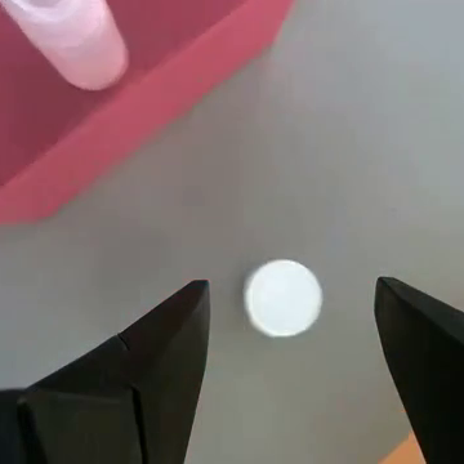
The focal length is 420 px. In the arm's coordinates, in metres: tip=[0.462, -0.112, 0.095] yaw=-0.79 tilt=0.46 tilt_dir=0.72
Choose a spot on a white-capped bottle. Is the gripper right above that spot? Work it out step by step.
White-capped bottle: at (284, 299)
Where the gripper would land: (278, 285)
Offset right in the image ≈ 0.003 m
Offset up in the image ≈ -0.007 m
Image right, in the arm's axes = (cos(yaw), sin(yaw)) = (cos(-0.79), sin(-0.79)) = (0.704, -0.710)
Image up, in the arm's axes = (-sin(yaw), cos(yaw)) = (0.710, 0.704)
Move = offset right × image right + offset up × image up = 0.003 × (0.704, -0.710) + (-0.007) × (0.710, 0.704) = (-0.003, -0.007) m
New position = tip + move = (0.462, -0.112) + (-0.003, -0.007) = (0.459, -0.119) m
Length of the move = √((-0.003)² + (-0.007)²) = 0.008 m
Lined up (within 0.02 m)? 0.008 < 0.02, so yes
